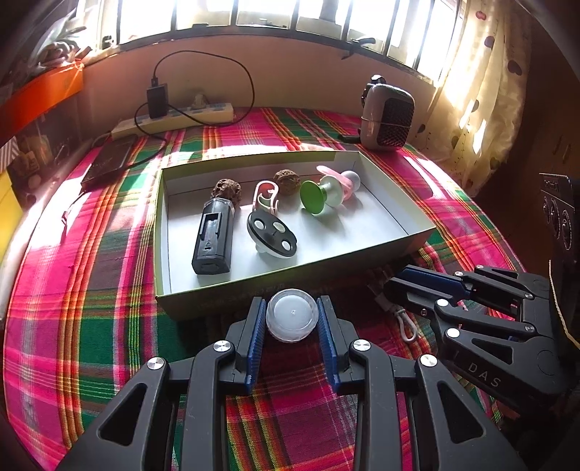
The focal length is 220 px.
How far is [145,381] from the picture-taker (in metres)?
0.05

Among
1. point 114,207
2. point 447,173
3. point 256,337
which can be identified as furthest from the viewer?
point 447,173

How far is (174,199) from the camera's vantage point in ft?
0.68

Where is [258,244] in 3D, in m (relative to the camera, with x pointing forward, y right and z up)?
(0.162, -0.023, 0.001)

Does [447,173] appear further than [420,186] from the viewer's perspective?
Yes

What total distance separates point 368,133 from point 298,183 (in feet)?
0.74

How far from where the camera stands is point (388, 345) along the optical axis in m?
0.14

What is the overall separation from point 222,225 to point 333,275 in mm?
92

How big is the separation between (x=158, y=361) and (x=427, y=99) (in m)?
0.91

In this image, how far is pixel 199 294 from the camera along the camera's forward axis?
116 mm

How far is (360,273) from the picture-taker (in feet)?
0.60

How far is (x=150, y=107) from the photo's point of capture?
308 mm

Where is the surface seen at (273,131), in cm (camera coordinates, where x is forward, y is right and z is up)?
(36.4, -3.0, 20.7)

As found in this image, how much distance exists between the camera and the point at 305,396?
115 millimetres

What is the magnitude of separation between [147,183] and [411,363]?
29.7 cm

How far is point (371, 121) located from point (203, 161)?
0.965ft

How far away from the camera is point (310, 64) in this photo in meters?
0.41

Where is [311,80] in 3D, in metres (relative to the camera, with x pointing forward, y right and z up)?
(0.452, 0.055, 0.422)

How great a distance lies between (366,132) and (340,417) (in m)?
0.41

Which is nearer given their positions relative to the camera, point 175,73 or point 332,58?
point 175,73

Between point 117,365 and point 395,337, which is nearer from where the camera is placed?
point 117,365

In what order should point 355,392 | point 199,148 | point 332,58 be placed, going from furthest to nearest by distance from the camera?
point 332,58 → point 199,148 → point 355,392

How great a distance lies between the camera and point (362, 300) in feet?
0.55
